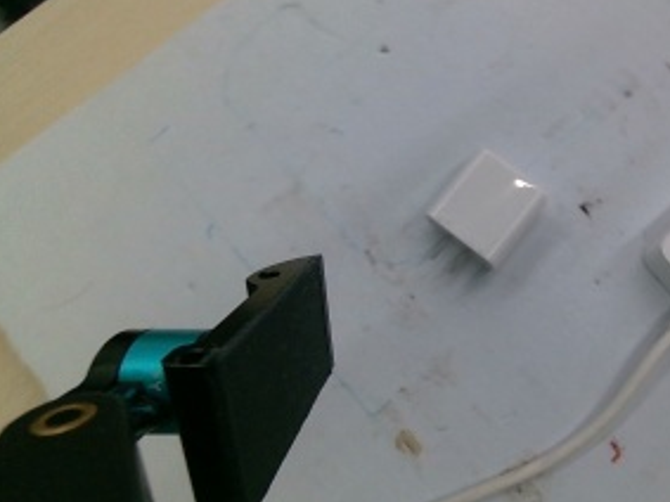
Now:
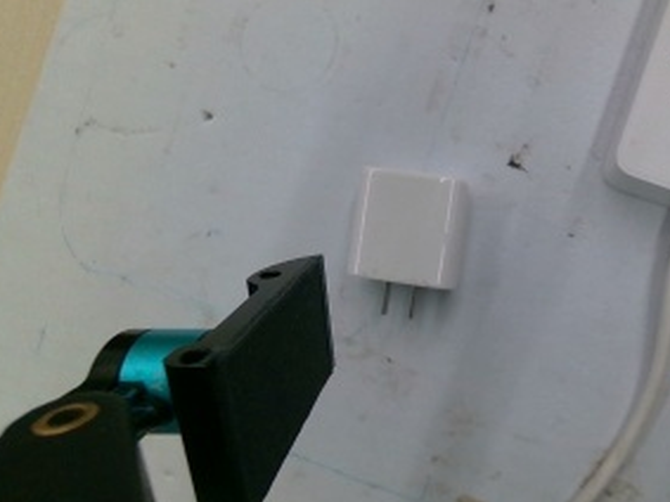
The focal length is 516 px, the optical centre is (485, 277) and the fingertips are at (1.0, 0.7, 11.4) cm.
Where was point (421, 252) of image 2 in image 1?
[489, 227]
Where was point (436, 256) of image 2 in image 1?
[497, 238]
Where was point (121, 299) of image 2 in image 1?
[238, 139]
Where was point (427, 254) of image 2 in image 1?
[492, 231]
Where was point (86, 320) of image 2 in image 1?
[202, 141]
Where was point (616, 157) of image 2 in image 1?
[662, 243]
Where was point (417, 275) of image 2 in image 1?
[476, 243]
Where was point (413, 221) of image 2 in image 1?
[495, 203]
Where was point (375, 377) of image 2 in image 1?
[393, 303]
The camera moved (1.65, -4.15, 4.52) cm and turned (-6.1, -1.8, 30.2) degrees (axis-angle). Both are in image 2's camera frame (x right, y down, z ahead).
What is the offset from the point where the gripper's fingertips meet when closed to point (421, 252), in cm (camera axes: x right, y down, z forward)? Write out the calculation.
In image 1: (489, 227)
Lens distortion: small
Corrected for the turn = (489, 227) rotated by (6.1, 1.8, -30.2) degrees = (464, 174)
Parallax in y = 174 - 252 = -78 px
Pixels from centre = 174 - 277 = -103 px
Depth = (focal length · move down - pixels from centre · move ahead) / parallax = (516 · (-4.15) - (-103) · 4.52) / (-78) = (-2141.4 - (-465.56)) / (-78) = -1675.84 / (-78) = 21.5 cm
Right of the camera = (x - centre x) · depth / focal length = (421 - 485) · 21.5 / 516 = -2.7 cm
Down from the camera = (y - centre y) · depth / focal length = (252 - 277) · 21.5 / 516 = -1.0 cm
From the fingertips = (right, down, depth) - fingertips = (-2.7, -1.0, 21.5) - (1.0, 0.7, 11.4) = (-3.7, -1.7, 10.1) cm
If I closed now, would that point be between the fingertips? no
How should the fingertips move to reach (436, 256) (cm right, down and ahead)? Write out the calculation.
In image 1: (497, 238)
Lens distortion: small
Corrected for the turn = (497, 238) rotated by (6.1, 1.8, -30.2) degrees = (477, 180)
Parallax in y = 180 - 256 = -76 px
Pixels from centre = 180 - 277 = -97 px
Depth = (focal length · move down - pixels from centre · move ahead) / parallax = (516 · (-4.15) - (-97) · 4.52) / (-76) = (-2141.4 - (-438.44)) / (-76) = -1702.96 / (-76) = 22.4 cm
Right of the camera = (x - centre x) · depth / focal length = (436 - 485) · 22.4 / 516 = -2.1 cm
Down from the camera = (y - centre y) · depth / focal length = (256 - 277) · 22.4 / 516 = -0.9 cm
From the fingertips = (right, down, depth) - fingertips = (-2.1, -0.9, 22.4) - (1.0, 0.7, 11.4) = (-3.1, -1.6, 11.0) cm
If I closed now, would that point be between the fingertips? no
